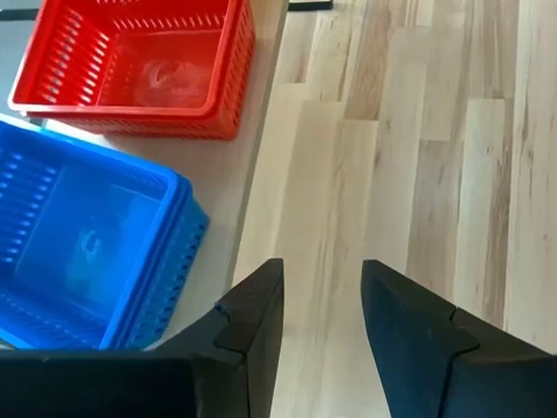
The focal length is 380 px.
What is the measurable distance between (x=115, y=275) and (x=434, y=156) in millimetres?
314

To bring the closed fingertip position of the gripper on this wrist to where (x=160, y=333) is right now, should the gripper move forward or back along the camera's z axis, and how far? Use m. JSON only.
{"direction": "forward", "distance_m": 0.135}

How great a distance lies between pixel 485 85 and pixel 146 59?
333mm

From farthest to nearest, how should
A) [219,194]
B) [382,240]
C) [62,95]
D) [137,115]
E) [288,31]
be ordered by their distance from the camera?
[288,31]
[382,240]
[62,95]
[219,194]
[137,115]

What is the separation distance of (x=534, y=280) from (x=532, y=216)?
5.9 centimetres

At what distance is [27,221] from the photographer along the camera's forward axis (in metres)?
0.28

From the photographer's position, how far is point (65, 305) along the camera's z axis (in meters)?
0.26

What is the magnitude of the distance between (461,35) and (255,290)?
43.8cm

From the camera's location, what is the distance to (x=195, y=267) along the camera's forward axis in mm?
259

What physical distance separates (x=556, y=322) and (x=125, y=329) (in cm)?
34.3

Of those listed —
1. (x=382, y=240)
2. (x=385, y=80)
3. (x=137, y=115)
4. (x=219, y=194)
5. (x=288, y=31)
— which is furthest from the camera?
(x=288, y=31)

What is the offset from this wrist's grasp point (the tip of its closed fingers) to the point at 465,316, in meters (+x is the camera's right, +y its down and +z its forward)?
(0.021, 0.000, -0.039)

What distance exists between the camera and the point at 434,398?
6.4cm

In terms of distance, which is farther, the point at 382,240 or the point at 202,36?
the point at 382,240

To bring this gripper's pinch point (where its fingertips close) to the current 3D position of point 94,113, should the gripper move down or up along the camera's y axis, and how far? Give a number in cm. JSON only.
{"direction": "up", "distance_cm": 8.2}

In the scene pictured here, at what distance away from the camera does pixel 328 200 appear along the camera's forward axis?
0.40 meters

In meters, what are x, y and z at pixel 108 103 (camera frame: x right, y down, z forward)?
(-0.139, -0.086, 0.315)

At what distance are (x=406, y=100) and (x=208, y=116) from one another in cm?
26.4

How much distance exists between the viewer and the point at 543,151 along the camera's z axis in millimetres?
351

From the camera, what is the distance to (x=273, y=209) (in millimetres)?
415

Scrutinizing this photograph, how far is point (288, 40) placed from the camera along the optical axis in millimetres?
468

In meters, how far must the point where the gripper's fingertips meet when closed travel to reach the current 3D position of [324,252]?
0.28

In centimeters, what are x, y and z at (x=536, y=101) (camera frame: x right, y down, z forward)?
(26.0, -10.8, 36.4)

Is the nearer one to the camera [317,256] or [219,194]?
[219,194]

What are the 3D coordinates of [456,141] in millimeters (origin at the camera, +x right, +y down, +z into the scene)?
(183, -70, 377)

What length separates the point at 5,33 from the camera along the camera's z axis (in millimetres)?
2088

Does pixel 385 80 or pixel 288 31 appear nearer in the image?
pixel 385 80
